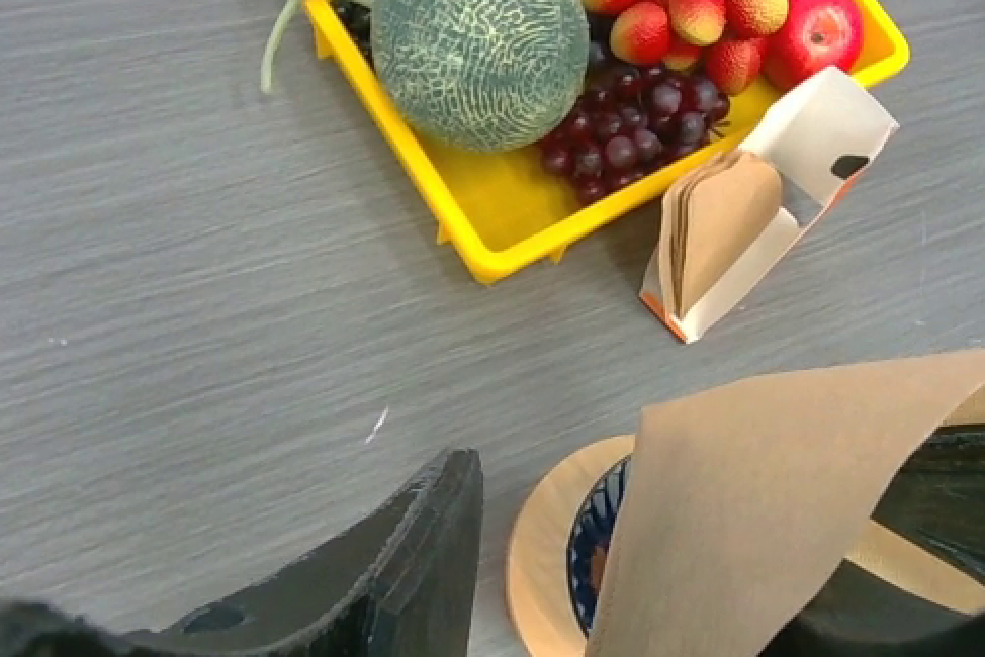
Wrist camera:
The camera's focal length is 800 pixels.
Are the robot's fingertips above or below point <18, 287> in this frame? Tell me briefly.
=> The robot's fingertips appear below point <18, 287> in the frame.
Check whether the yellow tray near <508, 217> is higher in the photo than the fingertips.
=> Yes.
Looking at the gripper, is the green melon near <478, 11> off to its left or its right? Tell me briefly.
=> Easy: left.
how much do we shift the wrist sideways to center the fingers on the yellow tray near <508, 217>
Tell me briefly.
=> Just about 50 millimeters to the left.
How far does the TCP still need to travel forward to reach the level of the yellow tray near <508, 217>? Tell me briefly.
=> 332 millimeters from the fingertips.
